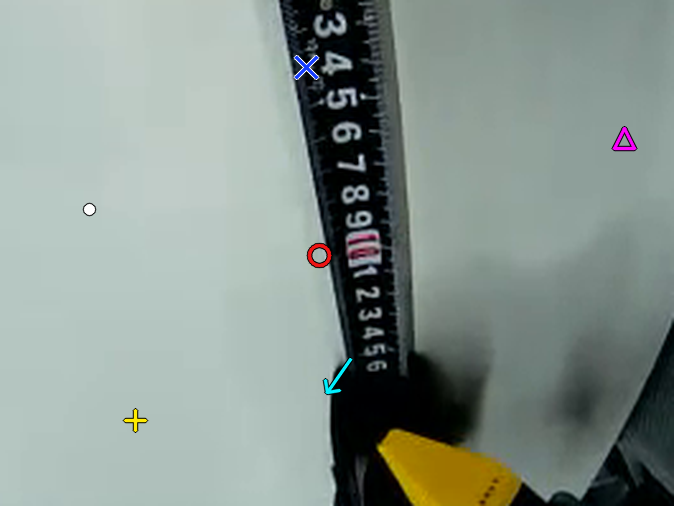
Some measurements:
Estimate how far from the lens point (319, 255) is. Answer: The distance between the lens and point (319, 255) is 18.2 cm.
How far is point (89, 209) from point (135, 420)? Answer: The estimated distance from point (135, 420) to point (89, 209) is 12.3 cm.
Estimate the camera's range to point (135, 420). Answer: The range from the camera to point (135, 420) is 24.0 cm.
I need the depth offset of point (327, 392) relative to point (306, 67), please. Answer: The distance from the camera to point (327, 392) exceeds that to point (306, 67) by 10.6 cm.
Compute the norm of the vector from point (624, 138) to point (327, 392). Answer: As the crow flies, point (624, 138) to point (327, 392) is 15.8 cm.
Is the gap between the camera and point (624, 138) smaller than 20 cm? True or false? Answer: True.
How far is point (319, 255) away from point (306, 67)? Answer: The distance from point (319, 255) to point (306, 67) is 7.3 cm.
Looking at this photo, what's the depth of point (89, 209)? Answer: The range from the camera to point (89, 209) is 16.4 cm.
